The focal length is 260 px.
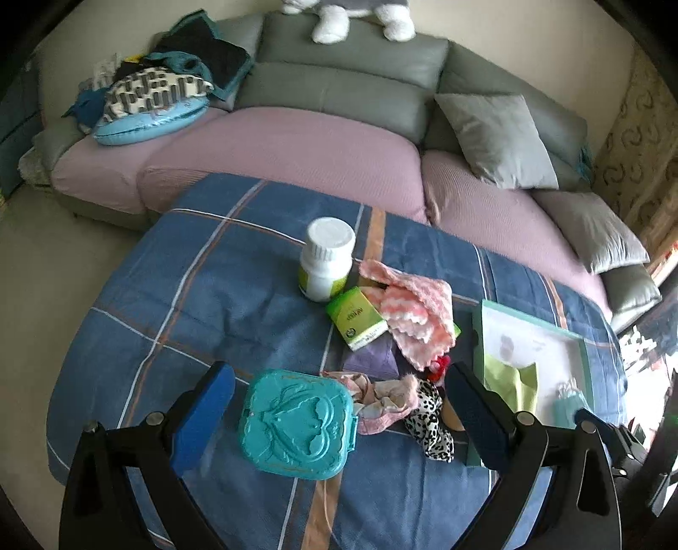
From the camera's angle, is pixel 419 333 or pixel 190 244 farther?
pixel 190 244

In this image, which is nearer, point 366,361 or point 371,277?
point 366,361

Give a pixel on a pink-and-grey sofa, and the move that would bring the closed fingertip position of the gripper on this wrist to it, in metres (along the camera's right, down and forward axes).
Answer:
(296,144), offset (-0.105, -0.407, 0.449)

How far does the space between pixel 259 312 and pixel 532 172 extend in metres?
0.923

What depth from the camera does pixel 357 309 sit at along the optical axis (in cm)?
28.7

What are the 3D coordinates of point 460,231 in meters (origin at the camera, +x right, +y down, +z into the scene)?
(0.266, -0.130, 0.511)

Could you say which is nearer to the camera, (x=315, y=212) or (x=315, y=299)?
(x=315, y=299)

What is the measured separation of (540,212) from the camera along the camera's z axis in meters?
0.647

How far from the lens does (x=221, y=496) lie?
0.566 ft

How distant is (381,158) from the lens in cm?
61.5

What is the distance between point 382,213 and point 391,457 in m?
0.394

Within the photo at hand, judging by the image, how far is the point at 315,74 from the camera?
722mm

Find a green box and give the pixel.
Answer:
(358, 317)

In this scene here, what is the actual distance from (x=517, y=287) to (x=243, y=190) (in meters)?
0.545

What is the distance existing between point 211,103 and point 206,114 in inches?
4.33

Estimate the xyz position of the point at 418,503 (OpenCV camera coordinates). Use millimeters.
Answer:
(84, 224, 196)

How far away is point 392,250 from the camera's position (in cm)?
39.6

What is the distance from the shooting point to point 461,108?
640 mm

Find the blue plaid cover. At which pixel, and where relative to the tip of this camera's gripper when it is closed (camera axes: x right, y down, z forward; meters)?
(211,275), offset (-0.164, -0.055, 0.180)

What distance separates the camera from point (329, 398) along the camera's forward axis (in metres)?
0.183

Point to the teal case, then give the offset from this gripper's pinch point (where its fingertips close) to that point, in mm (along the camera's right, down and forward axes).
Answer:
(296,423), offset (-29, 59, 36)

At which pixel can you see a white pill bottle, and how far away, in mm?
[326,262], 269 mm
